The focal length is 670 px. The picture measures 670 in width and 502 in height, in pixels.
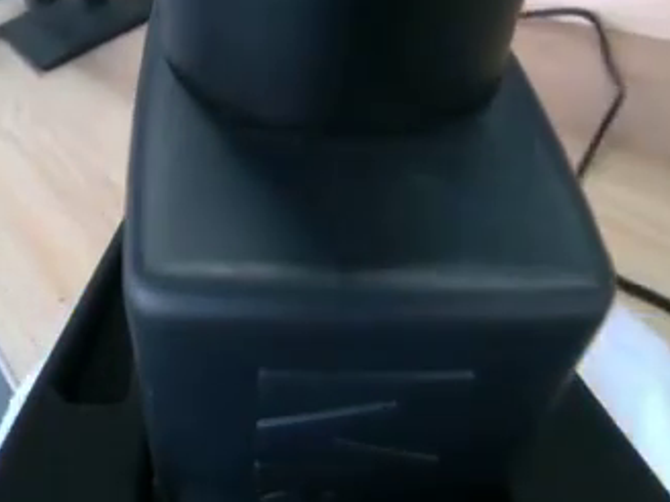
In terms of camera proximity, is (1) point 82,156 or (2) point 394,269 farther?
(1) point 82,156

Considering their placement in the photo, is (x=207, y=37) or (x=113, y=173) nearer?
(x=207, y=37)

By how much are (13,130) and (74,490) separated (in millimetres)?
676

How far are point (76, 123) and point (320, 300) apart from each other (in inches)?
25.55

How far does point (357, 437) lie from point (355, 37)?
3.6cm

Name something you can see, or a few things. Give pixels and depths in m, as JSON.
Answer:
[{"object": "bottle", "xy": [363, 210], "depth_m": 0.057}]

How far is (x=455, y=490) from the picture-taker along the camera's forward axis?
7.5cm

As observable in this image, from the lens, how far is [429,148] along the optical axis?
0.063m

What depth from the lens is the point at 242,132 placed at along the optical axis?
0.200 ft

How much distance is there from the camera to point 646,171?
449 mm

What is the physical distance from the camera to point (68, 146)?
60.5cm

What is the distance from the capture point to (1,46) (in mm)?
844

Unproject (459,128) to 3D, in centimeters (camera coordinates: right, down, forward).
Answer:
(1.1, -1.1, 6.5)

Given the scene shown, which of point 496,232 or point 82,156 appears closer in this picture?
point 496,232

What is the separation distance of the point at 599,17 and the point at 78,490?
56.2 centimetres

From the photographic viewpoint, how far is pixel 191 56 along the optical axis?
0.061 metres

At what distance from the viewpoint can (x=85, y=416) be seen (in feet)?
0.240

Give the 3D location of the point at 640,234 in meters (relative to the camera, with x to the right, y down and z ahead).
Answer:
(0.169, -0.010, 0.410)
